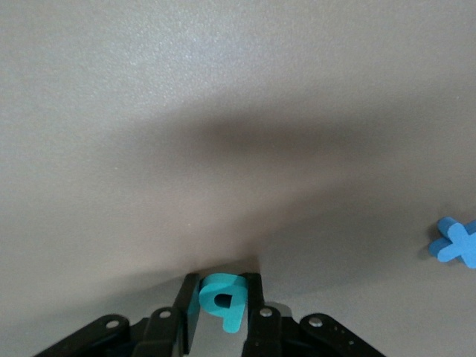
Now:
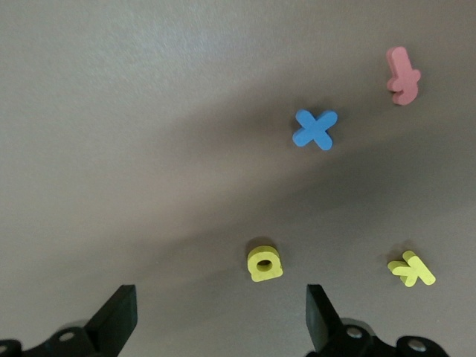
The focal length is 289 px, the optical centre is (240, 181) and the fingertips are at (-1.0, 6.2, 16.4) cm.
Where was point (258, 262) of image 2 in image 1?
out of view
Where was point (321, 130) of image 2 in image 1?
[473, 246]
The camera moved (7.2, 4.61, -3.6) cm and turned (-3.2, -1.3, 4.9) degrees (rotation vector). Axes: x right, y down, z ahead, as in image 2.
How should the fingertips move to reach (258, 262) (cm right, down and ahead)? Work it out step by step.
Same point in image 1: out of view, so can't triangulate
Estimated depth ~ 21.1 cm
Right of the camera = (x - centre x) * depth / focal length = (258 - 240) * 21.1 / 289 = 1.3 cm
Down from the camera = (y - centre y) * depth / focal length = (262 - 181) * 21.1 / 289 = 5.9 cm
Offset = (right, down, depth) - fingertips = (1.3, 5.9, 21.1) - (-1.0, 6.2, 16.4) = (2.3, -0.3, 4.7) cm
If I closed now, would that point be between the fingertips? no
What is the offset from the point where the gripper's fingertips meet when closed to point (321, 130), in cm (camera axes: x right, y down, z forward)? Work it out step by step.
Same point in image 1: (473, 246)
Lens distortion: small
Without the rotation = (473, 246) rotated by (3.2, 1.3, -4.9) degrees = (486, 210)
Disparity in x = 486 - 321 = 165 px
Pixels from centre = 486 - 240 = 246 px
Depth = (focal length * move right - pixels from centre * move ahead) / disparity = (289 * 7.2 - 246 * (-3.6)) / 165 = (2080.8 - (-885.6)) / 165 = 2966.4 / 165 = 18.0 cm
Right of the camera = (x - centre x) * depth / focal length = (321 - 240) * 18.0 / 289 = 5.0 cm
Down from the camera = (y - centre y) * depth / focal length = (130 - 181) * 18.0 / 289 = -3.2 cm
Offset = (right, down, depth) - fingertips = (5.0, -3.2, 18.0) - (-1.0, 6.2, 16.4) = (6.0, -9.4, 1.6) cm
If I closed now, would that point be between the fingertips? no
